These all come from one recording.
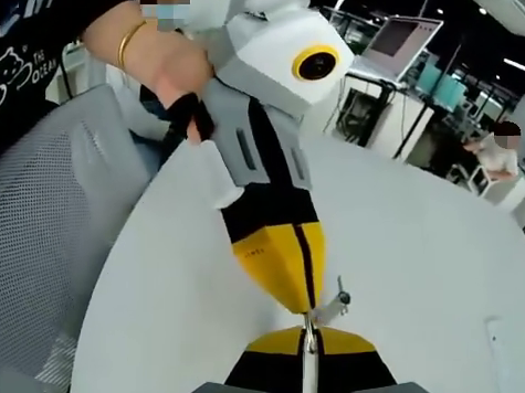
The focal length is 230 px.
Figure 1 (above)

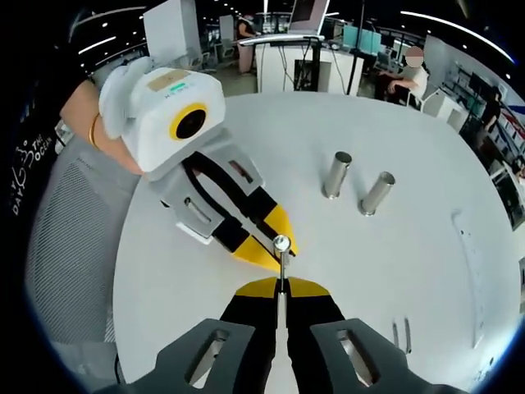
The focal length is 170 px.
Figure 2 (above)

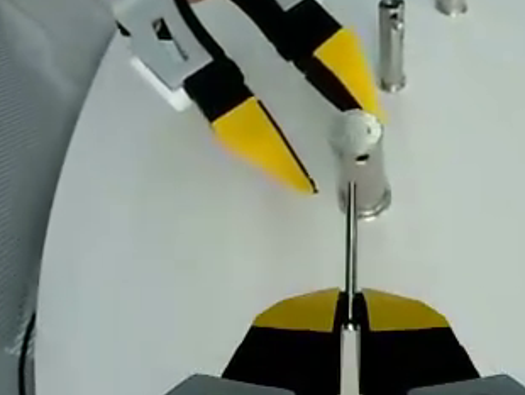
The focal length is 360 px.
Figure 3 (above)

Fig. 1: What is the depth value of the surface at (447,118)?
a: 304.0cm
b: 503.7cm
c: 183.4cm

a

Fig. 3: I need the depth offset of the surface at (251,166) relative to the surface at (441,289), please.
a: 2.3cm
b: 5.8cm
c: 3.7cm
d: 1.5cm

b

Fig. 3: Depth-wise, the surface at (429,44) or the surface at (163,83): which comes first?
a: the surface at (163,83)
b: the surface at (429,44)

a

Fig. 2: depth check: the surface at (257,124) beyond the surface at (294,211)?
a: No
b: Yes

b

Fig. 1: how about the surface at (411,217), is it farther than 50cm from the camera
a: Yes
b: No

b

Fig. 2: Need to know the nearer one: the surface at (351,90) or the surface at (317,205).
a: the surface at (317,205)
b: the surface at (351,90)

a

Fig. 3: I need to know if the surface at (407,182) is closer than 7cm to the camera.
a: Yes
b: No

b

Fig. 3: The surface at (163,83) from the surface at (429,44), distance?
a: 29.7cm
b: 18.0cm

b

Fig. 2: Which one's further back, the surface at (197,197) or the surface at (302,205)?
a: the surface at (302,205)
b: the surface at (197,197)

a

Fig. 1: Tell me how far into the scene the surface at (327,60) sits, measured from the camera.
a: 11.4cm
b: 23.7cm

a

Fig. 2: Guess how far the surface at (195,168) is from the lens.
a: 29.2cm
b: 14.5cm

b

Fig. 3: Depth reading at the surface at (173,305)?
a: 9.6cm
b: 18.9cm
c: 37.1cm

b

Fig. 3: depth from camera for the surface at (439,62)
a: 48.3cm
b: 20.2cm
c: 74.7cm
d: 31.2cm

b

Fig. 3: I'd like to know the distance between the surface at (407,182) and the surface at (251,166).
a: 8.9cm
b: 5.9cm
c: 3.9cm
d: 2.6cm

a

